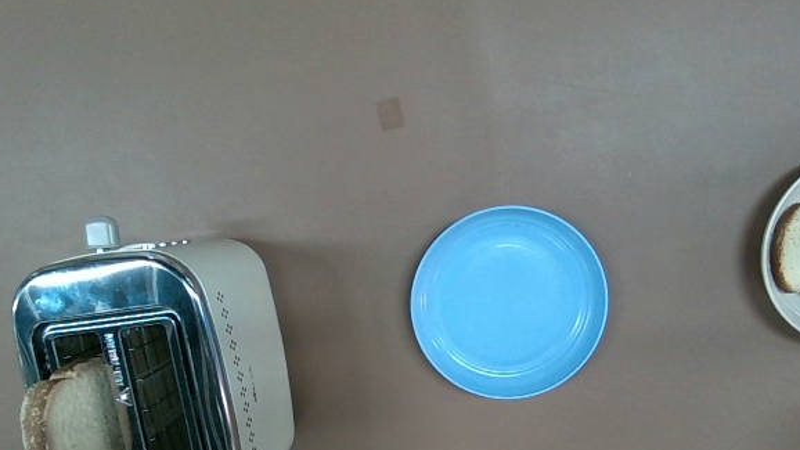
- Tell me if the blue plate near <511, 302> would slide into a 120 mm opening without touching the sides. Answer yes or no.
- no
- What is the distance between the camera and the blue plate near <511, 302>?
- about 55.7 cm
